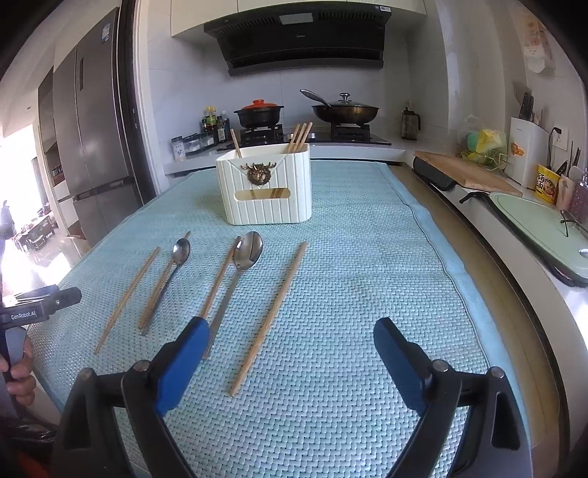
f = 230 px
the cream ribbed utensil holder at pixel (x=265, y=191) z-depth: 362 mm
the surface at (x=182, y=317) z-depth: 232 mm
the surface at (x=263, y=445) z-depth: 122 mm
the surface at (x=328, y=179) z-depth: 583 mm
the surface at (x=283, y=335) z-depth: 211 mm
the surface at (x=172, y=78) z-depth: 753 mm
